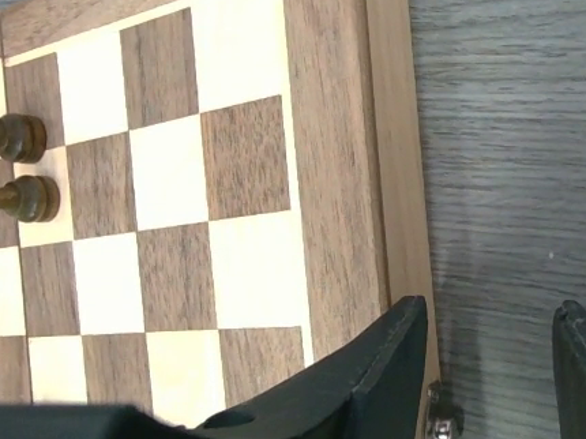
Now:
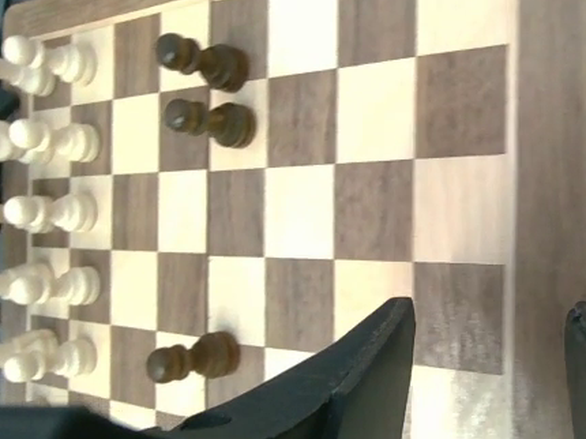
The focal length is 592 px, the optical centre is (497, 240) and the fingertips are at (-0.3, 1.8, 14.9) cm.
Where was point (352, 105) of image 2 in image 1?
[145, 169]
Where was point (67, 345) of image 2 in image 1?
out of view
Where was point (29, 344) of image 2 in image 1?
out of view
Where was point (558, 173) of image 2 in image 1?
[339, 226]
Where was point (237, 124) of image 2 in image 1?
[34, 198]
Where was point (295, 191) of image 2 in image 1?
[102, 263]
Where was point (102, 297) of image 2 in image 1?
out of view
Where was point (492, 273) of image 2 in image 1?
[291, 335]
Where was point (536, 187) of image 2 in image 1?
[321, 242]
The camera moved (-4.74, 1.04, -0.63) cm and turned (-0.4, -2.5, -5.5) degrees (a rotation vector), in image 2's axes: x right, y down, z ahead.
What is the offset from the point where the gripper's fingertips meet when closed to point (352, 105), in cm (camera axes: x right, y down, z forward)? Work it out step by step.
Match in image 1: (145, 169)
Lens distortion: small
Corrected for the turn = (145, 169) rotated by (0.4, 2.5, 5.5) degrees = (187, 135)
Parallax in x = 187 - 352 = -165 px
Pixels from centre = 187 - 497 = -310 px
Depth = (focal length × move right - pixels from centre × move ahead) / parallax = (592 × (-4.74) - (-310) × (-0.63)) / (-165) = (-2806.08 - 195.3) / (-165) = -3001.38 / (-165) = 18.2 cm
Right of the camera = (x - centre x) × depth / focal length = (352 - 497) × 18.2 / 592 = -4.5 cm
Down from the camera = (y - centre y) × depth / focal length = (105 - 240) × 18.2 / 592 = -4.2 cm
From the fingertips = (right, down, depth) - fingertips = (-4.5, -4.2, 18.2) - (-0.3, 1.8, 14.9) = (-4.2, -6.0, 3.3) cm
Between the fingers? no
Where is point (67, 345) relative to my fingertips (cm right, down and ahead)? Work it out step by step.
Match in image 1: out of view, so can't triangulate
Depth by eye ≈ 22.8 cm
Right of the camera ≈ -16.8 cm
Down from the camera ≈ 4.1 cm
From the fingertips = (right, down, depth) - fingertips = (-16.8, 4.1, 22.8) - (-0.3, 1.8, 14.9) = (-16.5, 2.3, 7.9) cm
Between the fingers? no
